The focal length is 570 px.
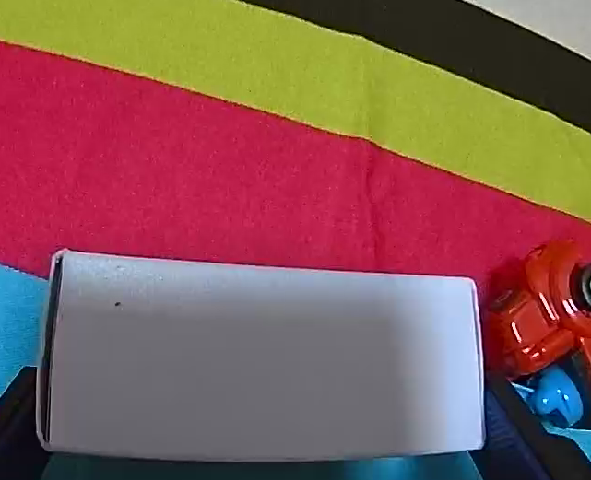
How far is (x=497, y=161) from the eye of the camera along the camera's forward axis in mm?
183

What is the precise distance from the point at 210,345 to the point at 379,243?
0.076 m

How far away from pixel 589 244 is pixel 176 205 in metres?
0.141

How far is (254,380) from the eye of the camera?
0.316 feet

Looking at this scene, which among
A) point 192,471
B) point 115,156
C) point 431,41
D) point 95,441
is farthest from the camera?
point 431,41

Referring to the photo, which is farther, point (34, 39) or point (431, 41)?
point (431, 41)

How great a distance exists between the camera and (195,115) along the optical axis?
0.521 feet

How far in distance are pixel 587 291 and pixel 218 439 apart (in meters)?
0.097

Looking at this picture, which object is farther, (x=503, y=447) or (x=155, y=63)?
(x=155, y=63)

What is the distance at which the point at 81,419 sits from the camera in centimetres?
8.8

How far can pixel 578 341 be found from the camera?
0.131 metres

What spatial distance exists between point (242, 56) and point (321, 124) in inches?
1.31

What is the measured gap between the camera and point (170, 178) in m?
0.150

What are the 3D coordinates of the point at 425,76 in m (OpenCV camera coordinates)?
(0.046, -0.056, 0.188)

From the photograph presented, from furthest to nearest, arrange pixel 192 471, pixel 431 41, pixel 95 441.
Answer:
pixel 431 41 > pixel 192 471 > pixel 95 441

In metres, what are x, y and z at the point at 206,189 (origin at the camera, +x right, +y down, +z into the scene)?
(-0.024, -0.014, 0.152)

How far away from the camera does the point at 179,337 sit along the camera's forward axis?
96mm

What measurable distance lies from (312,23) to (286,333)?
0.123m

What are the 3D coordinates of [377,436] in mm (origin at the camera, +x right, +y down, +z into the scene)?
(15, 35, 97)

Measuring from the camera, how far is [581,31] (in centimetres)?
23.1

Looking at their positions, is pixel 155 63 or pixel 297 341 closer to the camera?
pixel 297 341

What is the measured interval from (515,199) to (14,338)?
0.157 m

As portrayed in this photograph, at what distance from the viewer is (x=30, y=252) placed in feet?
0.437
